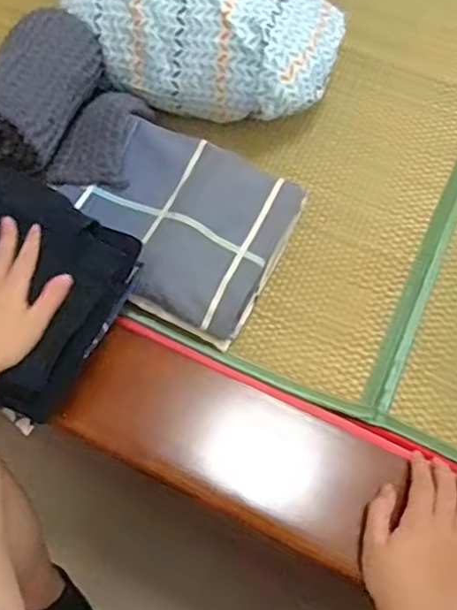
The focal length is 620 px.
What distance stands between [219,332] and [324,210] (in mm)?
211

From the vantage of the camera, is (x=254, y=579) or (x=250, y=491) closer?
(x=250, y=491)

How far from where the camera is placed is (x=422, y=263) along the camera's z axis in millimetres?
708

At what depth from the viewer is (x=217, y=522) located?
3.369ft

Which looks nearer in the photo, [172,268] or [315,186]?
[172,268]

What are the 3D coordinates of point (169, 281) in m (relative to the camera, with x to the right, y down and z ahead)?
(-0.061, -0.024, 0.622)

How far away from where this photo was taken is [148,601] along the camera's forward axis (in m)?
0.99

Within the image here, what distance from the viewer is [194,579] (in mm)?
1006

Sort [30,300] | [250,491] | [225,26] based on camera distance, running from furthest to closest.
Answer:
[225,26] → [250,491] → [30,300]

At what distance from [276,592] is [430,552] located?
569 millimetres

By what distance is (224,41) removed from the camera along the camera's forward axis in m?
0.68

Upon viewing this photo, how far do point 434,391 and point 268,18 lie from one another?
42.0cm

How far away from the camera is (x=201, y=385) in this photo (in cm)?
61.7

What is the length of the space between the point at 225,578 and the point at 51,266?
68.9 centimetres

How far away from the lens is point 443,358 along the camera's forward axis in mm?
663

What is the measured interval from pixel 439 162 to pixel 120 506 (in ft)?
2.27

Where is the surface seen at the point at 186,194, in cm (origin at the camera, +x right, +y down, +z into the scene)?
(-4.6, -11.9, 67.0)

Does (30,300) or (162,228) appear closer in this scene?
(30,300)

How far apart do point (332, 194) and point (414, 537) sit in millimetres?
393

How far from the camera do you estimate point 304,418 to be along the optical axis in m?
0.61

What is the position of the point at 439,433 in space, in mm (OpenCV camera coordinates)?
(202, 125, 626)

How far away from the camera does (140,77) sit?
0.73 metres

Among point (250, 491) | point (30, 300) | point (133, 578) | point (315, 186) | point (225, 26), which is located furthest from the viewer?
point (133, 578)
